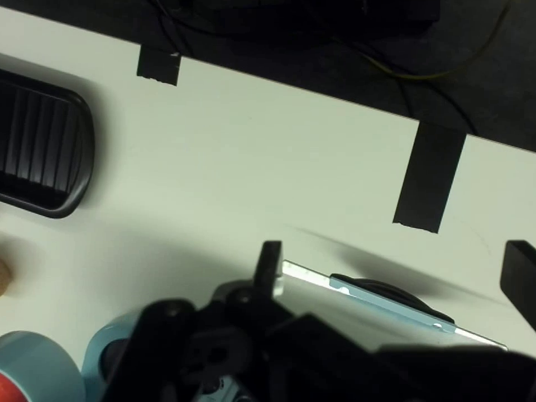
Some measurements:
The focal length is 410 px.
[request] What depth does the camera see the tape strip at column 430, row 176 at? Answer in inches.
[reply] Close to 17.2 in.
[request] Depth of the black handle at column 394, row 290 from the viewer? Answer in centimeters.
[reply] That's 46.0 cm.
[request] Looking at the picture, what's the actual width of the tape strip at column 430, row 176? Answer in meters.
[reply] The tape strip at column 430, row 176: about 0.050 m.
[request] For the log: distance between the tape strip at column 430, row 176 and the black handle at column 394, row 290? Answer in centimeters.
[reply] Roughly 13.3 cm in a straight line.
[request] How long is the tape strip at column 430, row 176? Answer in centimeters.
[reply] Looks like 11.2 cm.
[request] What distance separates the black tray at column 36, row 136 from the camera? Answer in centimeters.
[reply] The camera is 49.6 cm from the black tray at column 36, row 136.
